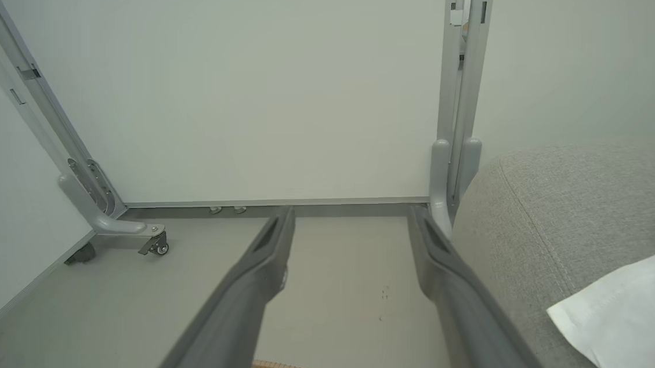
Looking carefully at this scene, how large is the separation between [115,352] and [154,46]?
2.240ft

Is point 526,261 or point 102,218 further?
point 102,218

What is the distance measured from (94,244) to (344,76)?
94.0cm

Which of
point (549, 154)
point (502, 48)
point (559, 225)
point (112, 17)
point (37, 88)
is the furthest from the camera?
point (37, 88)

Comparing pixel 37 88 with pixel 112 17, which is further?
pixel 37 88

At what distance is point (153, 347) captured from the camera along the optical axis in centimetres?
57.9

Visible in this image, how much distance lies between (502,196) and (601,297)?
0.545 ft

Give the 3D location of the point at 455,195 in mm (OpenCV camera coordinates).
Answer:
(331, 28, 716)

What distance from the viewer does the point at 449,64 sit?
23.12 inches

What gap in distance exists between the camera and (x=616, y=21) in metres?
0.489

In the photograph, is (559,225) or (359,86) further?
(359,86)

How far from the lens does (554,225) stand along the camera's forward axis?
0.247m

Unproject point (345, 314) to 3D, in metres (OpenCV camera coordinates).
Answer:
(0.039, 0.281, 0.581)

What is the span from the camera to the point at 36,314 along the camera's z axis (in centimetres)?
69.6

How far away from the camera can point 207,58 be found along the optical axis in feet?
2.205

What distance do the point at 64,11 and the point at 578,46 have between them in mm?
1094

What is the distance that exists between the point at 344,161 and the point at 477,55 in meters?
0.364

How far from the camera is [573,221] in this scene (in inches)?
9.45

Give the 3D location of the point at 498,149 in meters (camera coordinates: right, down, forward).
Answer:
(0.400, -0.082, 0.649)

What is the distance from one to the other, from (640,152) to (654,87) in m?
0.419

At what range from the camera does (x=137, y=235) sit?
821 millimetres

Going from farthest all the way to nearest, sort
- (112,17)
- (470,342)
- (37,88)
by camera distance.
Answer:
1. (37,88)
2. (112,17)
3. (470,342)

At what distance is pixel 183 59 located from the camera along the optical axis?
26.92 inches
